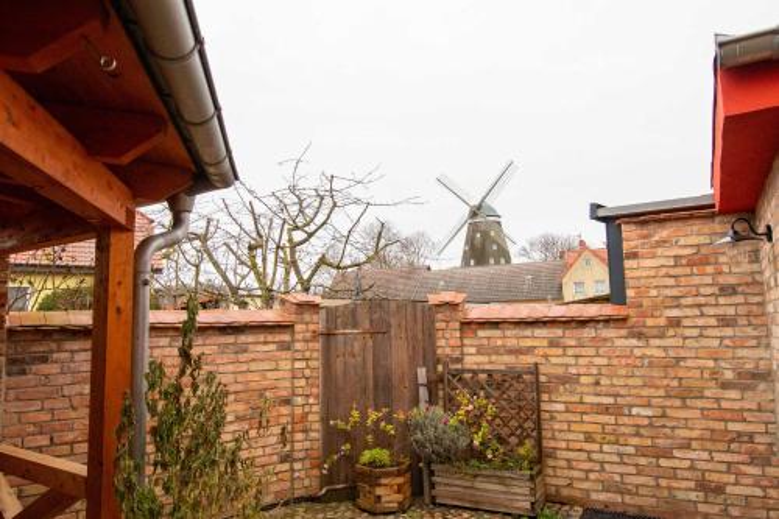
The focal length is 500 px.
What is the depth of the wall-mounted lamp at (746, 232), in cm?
312.5
